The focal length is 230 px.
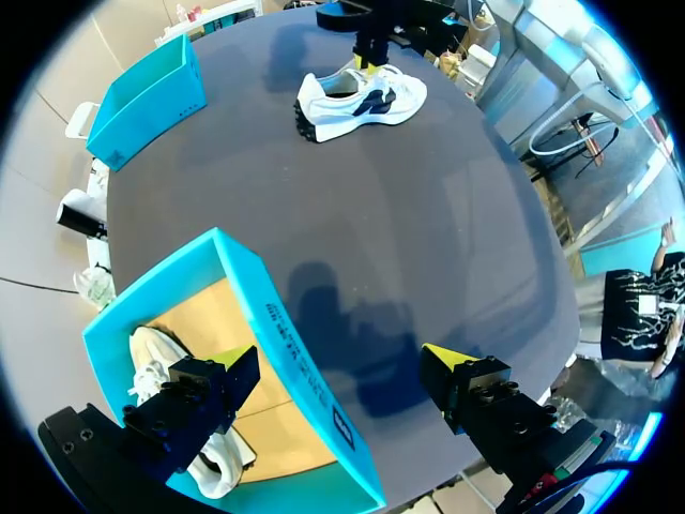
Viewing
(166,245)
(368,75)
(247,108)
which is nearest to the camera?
(368,75)

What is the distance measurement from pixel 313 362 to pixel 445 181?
1.251 ft

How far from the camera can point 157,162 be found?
33.7 cm

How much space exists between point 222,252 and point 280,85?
0.45 m

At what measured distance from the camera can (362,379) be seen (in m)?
0.30

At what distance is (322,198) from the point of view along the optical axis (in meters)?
0.34

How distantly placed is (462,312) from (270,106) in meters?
0.54

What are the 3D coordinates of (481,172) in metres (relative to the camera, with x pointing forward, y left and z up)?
(0.384, -0.296, 0.188)

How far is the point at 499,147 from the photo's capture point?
1.335 feet

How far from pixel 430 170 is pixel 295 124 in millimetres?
268

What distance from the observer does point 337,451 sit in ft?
0.52

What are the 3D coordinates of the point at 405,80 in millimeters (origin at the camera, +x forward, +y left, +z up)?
(323, -125, 352)

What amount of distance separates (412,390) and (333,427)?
17.0 cm

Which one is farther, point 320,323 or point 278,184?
point 278,184

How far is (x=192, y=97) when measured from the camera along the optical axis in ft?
1.05

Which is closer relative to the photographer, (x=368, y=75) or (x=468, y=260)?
(x=368, y=75)

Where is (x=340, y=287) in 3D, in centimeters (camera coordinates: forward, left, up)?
(32.6, 0.0, -3.7)

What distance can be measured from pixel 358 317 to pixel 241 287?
188mm

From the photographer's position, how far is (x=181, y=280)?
222 millimetres

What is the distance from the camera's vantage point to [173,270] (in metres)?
0.19

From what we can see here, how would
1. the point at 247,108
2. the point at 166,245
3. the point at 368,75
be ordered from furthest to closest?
the point at 247,108, the point at 166,245, the point at 368,75

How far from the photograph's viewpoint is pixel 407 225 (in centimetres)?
34.9

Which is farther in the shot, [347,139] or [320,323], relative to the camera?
[347,139]
